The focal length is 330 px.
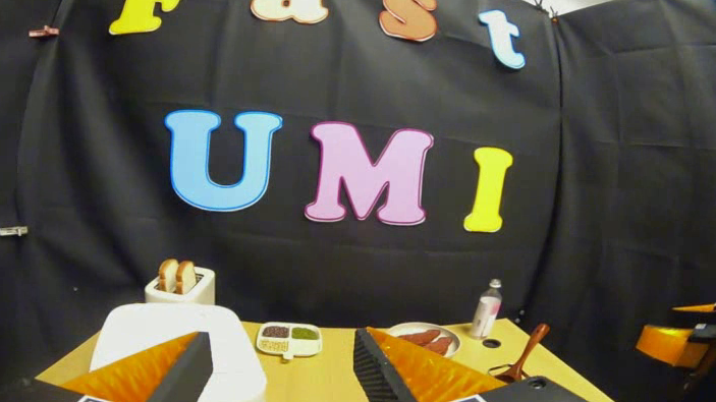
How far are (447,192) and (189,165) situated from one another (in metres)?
0.73

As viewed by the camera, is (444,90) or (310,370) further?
(444,90)

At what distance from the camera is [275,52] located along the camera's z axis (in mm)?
814

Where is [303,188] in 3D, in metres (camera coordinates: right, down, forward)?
(-0.145, -0.037, 0.857)

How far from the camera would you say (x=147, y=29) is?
69.5 cm

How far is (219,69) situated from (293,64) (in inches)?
8.34

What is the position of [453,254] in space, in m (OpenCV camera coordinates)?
(0.292, 0.180, 0.935)

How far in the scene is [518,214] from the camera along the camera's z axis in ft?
3.20

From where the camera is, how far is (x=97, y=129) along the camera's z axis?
67.7cm

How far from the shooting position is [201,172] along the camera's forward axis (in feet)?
2.60

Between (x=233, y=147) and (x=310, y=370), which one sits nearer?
(x=310, y=370)

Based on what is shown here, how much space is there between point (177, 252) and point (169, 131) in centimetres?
39.0

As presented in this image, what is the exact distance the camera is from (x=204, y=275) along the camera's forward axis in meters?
0.76

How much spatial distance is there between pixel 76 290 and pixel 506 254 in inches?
54.20

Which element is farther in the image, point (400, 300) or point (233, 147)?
point (400, 300)

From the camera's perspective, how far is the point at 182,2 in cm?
72.4

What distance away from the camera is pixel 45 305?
0.60m

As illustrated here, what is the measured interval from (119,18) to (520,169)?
1402 mm

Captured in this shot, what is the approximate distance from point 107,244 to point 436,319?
40.39 inches

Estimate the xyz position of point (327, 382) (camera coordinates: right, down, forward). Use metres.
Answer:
(-0.037, 0.425, 0.579)

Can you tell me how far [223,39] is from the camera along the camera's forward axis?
771 mm
